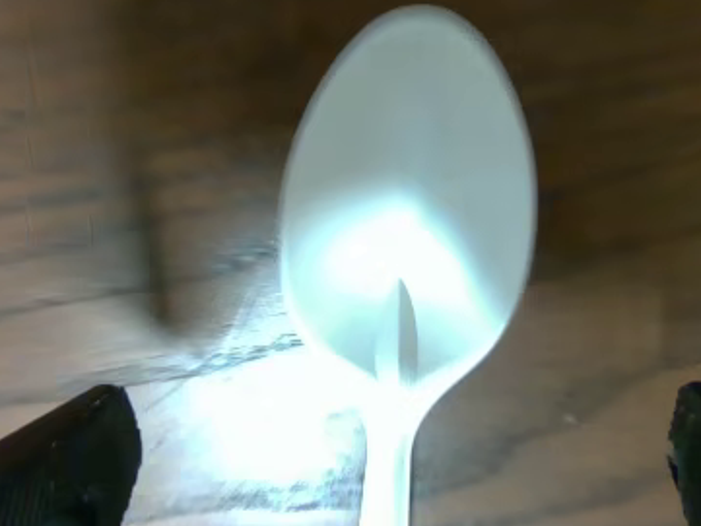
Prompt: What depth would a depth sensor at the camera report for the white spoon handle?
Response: 12.1 centimetres

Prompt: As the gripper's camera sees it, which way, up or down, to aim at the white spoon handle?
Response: down

